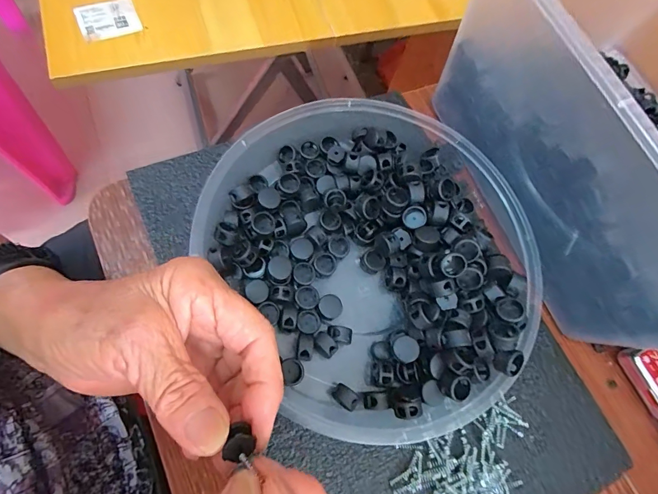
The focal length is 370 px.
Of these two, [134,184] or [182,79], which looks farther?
[182,79]

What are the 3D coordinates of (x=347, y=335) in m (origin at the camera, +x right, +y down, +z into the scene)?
(0.011, 0.059, 0.253)

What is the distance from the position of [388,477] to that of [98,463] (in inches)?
8.46

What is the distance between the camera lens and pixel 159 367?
14.6 cm

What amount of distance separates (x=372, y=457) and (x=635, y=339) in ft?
0.60

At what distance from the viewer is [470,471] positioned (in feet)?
0.82

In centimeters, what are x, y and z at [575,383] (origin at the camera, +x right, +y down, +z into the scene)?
(17.8, 10.0, 29.2)

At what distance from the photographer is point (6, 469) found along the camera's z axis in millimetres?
197

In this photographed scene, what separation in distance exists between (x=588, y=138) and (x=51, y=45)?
96.5cm

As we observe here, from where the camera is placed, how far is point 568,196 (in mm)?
256

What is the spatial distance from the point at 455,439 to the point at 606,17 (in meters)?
0.40

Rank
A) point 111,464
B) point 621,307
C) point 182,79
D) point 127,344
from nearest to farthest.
1. point 127,344
2. point 621,307
3. point 111,464
4. point 182,79

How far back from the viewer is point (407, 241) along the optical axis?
275mm

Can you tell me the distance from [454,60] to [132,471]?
0.44m

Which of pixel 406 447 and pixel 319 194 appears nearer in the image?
pixel 406 447

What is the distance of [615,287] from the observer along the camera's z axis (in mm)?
256

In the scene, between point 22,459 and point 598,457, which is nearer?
point 22,459

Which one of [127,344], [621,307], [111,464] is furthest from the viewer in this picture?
[111,464]

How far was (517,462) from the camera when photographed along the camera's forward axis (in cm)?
26.4

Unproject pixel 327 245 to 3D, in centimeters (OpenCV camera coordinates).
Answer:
(-0.3, -0.1, 27.6)

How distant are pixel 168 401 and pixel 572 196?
0.857ft

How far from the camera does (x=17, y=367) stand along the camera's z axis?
0.25 m

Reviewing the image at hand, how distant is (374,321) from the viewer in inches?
10.89
